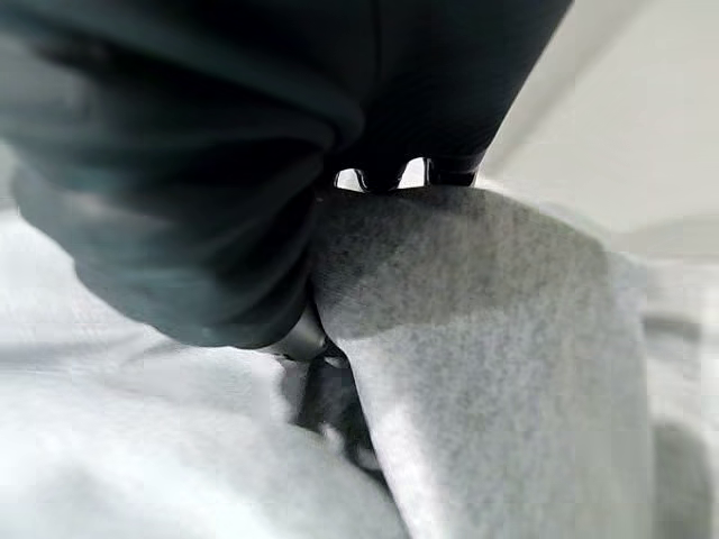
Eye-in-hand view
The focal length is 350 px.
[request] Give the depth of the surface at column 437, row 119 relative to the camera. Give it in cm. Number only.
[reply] 7.7
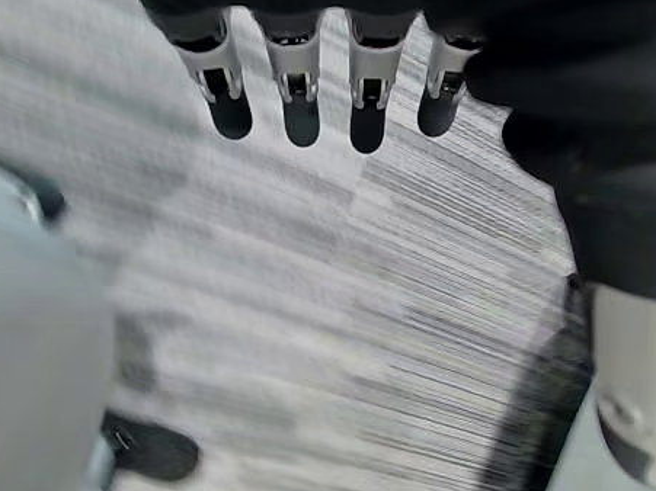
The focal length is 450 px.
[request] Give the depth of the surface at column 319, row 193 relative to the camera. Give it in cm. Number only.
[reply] 67.2
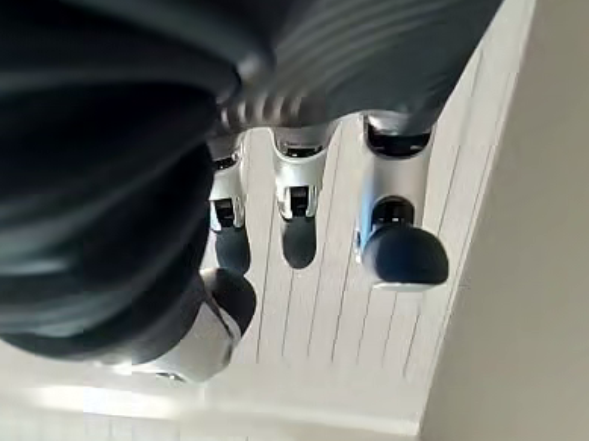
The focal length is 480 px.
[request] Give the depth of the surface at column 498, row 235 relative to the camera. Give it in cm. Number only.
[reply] 93.4
